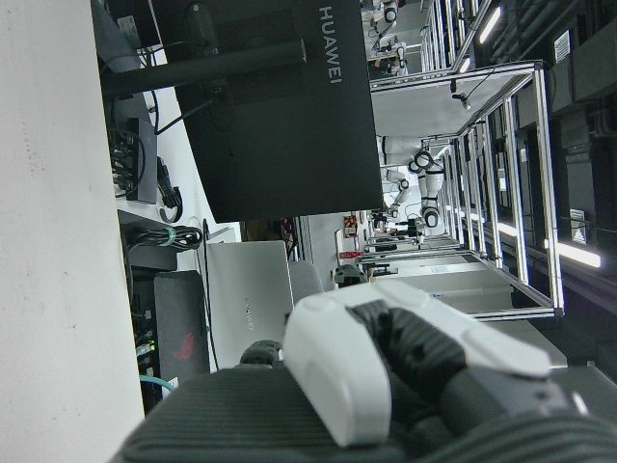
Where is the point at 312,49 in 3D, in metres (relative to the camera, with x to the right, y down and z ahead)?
(0.005, -0.280, 0.676)

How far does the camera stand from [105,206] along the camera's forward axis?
580mm

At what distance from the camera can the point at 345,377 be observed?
8.1 centimetres

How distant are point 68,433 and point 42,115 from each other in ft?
1.14

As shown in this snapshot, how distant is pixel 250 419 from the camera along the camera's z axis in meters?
0.09

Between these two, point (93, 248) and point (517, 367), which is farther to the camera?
point (93, 248)

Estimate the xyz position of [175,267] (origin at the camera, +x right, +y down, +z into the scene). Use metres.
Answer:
(-0.259, 0.063, 0.865)

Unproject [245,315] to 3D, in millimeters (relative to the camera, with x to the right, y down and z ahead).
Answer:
(-137, 173, 953)

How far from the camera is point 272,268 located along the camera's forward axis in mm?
929

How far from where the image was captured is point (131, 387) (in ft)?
1.95

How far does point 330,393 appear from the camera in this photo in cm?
8.4

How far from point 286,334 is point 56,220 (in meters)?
0.48

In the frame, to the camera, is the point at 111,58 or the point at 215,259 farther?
the point at 215,259

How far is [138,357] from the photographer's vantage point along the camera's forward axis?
0.73 metres

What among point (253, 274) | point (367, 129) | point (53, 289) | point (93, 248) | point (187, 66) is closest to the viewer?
point (53, 289)

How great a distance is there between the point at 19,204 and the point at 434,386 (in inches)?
18.96

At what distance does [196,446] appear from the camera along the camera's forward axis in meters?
0.08

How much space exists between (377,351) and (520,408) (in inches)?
1.06

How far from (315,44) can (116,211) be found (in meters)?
0.38

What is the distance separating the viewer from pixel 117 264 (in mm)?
596

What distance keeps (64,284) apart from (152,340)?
0.28m

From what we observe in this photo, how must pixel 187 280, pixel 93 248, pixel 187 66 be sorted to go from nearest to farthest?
pixel 93 248 → pixel 187 66 → pixel 187 280
